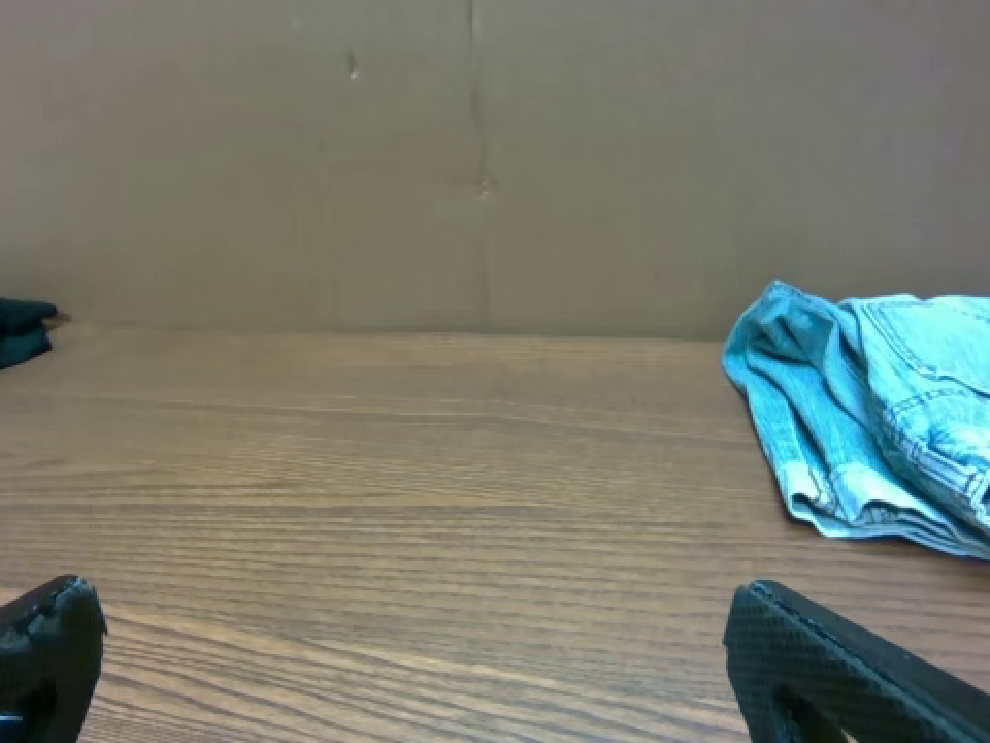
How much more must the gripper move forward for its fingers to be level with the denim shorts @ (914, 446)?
Approximately 23.0 cm.
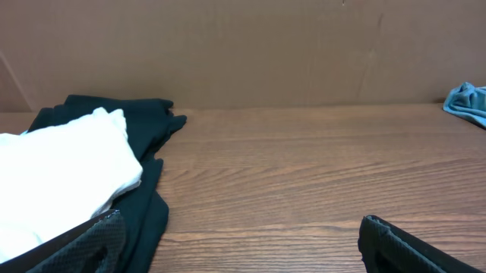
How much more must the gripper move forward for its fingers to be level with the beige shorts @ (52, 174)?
Approximately 19.4 cm.
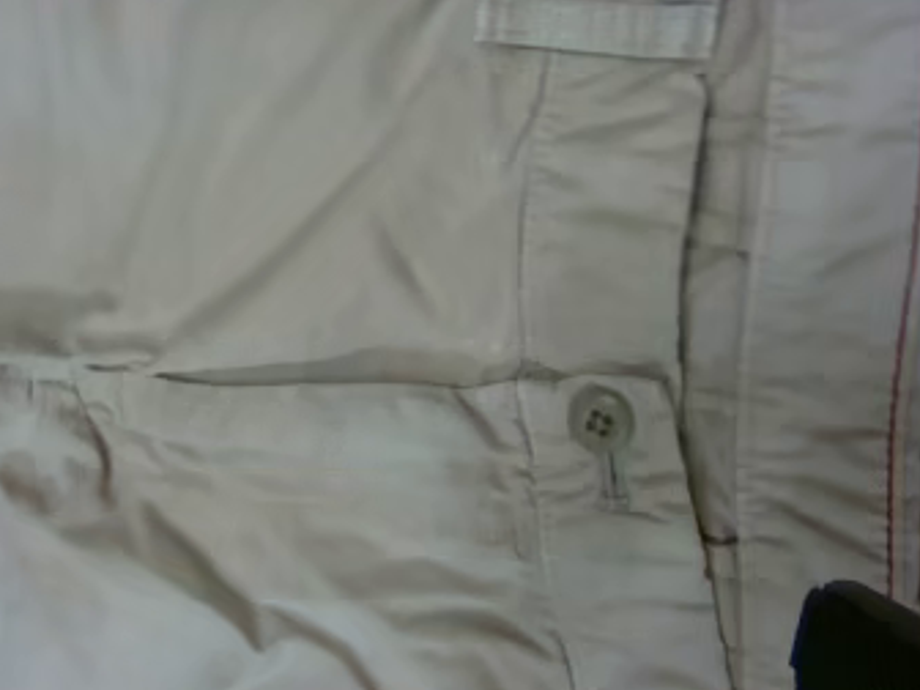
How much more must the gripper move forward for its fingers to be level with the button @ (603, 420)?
Approximately 12.7 cm.
